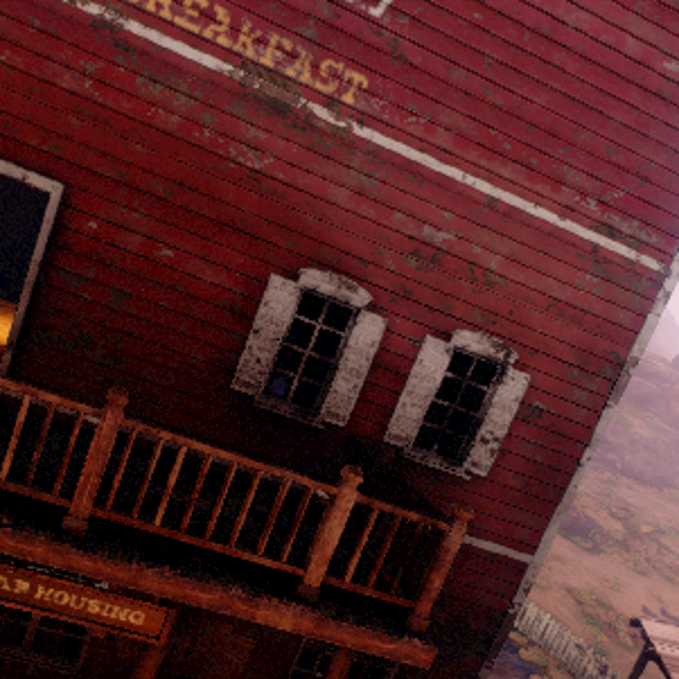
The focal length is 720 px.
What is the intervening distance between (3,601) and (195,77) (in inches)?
221

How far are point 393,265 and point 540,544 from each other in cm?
422

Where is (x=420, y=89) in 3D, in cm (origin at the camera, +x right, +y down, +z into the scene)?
(82, -266, 859)

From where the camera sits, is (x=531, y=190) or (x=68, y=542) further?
(x=531, y=190)

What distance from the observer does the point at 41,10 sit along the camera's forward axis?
749cm

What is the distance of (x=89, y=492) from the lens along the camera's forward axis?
498 cm

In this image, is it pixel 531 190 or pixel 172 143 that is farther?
pixel 531 190

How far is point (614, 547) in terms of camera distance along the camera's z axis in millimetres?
33474

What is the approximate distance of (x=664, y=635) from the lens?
13649 millimetres

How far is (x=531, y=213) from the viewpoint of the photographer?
9076 mm

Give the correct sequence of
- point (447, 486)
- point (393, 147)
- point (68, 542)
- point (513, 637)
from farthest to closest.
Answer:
point (513, 637)
point (447, 486)
point (393, 147)
point (68, 542)

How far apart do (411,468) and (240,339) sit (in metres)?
2.70

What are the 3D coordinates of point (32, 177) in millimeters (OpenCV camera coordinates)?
(-3195, -1640, 7479)

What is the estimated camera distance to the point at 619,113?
923 cm

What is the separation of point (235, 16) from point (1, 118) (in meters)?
2.63

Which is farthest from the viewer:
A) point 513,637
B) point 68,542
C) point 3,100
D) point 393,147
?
point 513,637

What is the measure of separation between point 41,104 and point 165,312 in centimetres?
242

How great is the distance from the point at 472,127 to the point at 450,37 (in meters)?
0.96

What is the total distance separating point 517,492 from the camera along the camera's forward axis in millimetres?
9493

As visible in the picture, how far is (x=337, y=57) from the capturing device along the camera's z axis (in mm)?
8321

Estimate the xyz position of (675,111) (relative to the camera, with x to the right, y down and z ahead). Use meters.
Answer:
(3.83, -2.54, 9.43)

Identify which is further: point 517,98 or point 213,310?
point 517,98

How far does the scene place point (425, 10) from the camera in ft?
27.9
